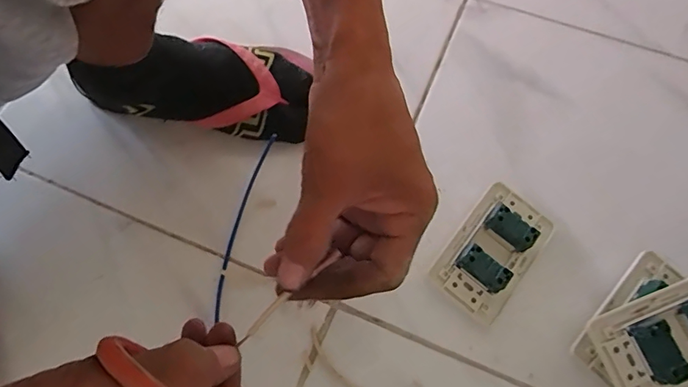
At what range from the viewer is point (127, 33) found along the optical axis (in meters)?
0.34

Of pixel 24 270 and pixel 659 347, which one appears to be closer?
pixel 659 347

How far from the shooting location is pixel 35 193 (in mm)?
440

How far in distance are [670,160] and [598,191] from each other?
0.08 metres

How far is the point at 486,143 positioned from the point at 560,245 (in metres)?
0.12

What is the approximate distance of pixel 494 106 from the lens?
488mm

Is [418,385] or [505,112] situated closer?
[418,385]

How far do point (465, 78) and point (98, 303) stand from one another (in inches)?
16.63

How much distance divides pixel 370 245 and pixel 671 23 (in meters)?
0.50

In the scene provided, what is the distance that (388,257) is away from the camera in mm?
239

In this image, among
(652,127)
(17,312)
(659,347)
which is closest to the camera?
(659,347)

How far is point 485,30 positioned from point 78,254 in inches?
19.03

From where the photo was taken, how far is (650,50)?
1.690 ft

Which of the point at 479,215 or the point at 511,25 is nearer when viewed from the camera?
the point at 479,215

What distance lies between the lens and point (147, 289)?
40.0 centimetres

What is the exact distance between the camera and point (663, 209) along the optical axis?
43.5 cm

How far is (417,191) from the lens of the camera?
23.3 centimetres

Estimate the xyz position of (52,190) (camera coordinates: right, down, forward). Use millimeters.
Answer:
(-278, -3, 440)

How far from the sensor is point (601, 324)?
0.34 m

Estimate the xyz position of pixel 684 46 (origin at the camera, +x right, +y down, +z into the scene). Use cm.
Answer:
(38.0, -16.4, 51.5)

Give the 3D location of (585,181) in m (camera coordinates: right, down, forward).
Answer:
(0.237, -0.012, 0.453)

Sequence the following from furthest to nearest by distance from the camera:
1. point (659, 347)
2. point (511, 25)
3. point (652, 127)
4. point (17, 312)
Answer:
point (511, 25) > point (652, 127) > point (17, 312) > point (659, 347)

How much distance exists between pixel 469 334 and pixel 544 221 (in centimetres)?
12.6
